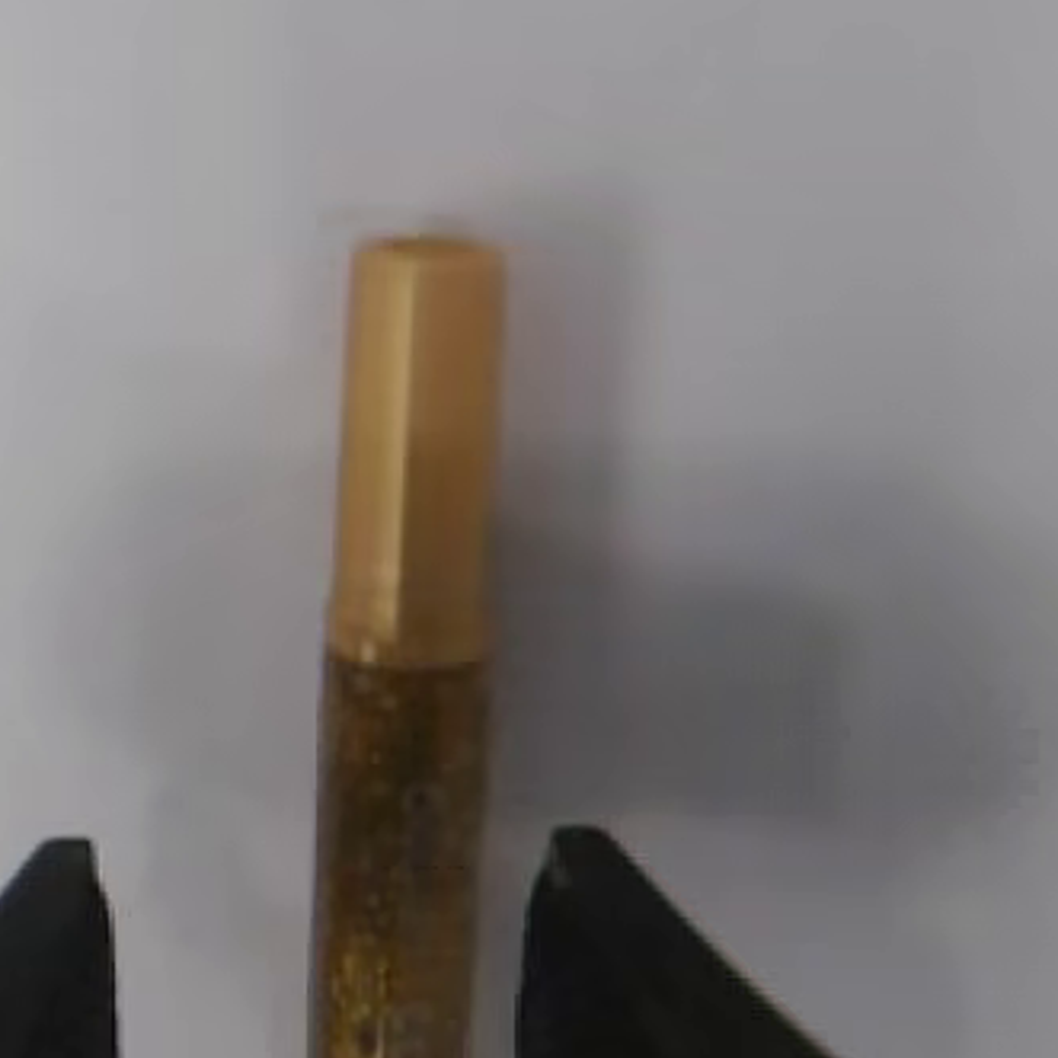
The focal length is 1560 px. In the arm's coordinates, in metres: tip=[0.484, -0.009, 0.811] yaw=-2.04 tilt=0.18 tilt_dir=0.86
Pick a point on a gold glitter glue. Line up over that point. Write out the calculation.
Gold glitter glue: pixel (397, 998)
Where the gripper would land: (324, 822)
Error right in the image: about 0.007 m
Error up in the image: about -0.016 m
Image right, in the arm's axes = (cos(yaw), sin(yaw)) = (cos(-2.04), sin(-2.04)) = (-0.452, -0.892)
Image up, in the arm's axes = (-sin(yaw), cos(yaw)) = (0.892, -0.452)
Move = error right * image right + error up * image up = 0.007 * (-0.452, -0.892) + (-0.016) * (0.892, -0.452) = (-0.017, 0.001) m
Goal = tip + move = (0.484, -0.009) + (-0.017, 0.001) = (0.467, -0.008) m
Distance to move = sqrt((-0.017)^2 + 0.001^2) = 0.017 m
Already lined up (within 0.02 m)? 0.017 < 0.02, so yes
